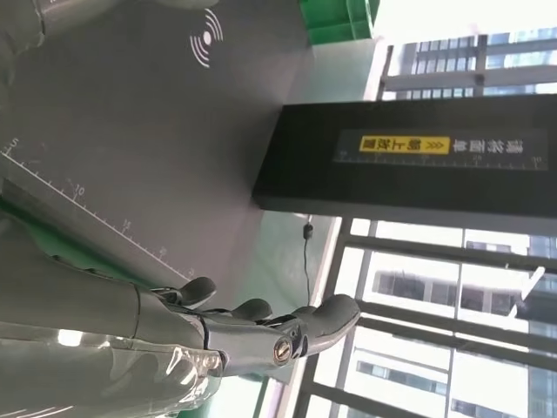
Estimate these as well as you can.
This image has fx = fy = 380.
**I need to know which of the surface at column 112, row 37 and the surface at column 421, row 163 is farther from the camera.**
The surface at column 421, row 163

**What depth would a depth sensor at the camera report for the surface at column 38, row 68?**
Approximately 0.210 m

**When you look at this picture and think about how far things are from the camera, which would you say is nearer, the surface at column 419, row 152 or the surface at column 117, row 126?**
The surface at column 117, row 126

